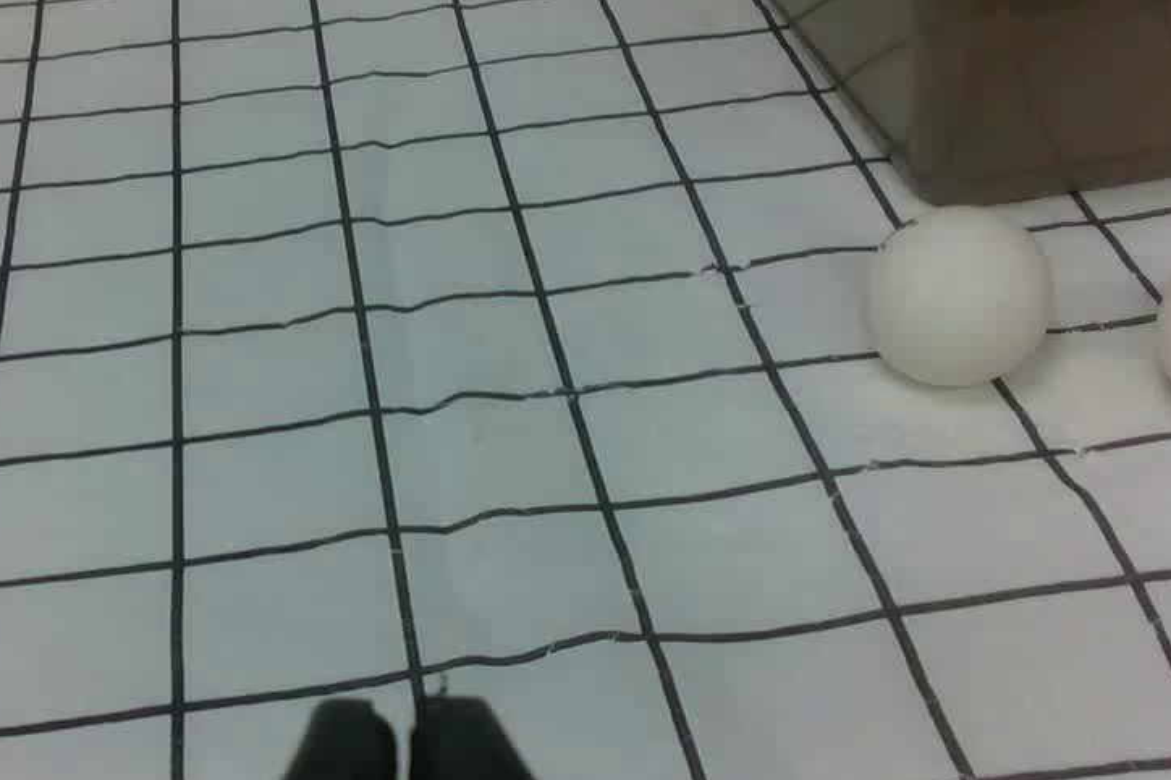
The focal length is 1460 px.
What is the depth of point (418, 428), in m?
0.338
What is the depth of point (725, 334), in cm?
35.3
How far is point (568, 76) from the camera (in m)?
0.446
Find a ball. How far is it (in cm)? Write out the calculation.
Position in the image: (955, 275)
Endpoints: (959, 207), (959, 385)
Size in the image = 385 − 207 = 178 px
Real size ≈ 3.9 cm
Distance from the camera = focal length × real size / size in the image = 1460 × 3.9 / 178 = 32.0 cm
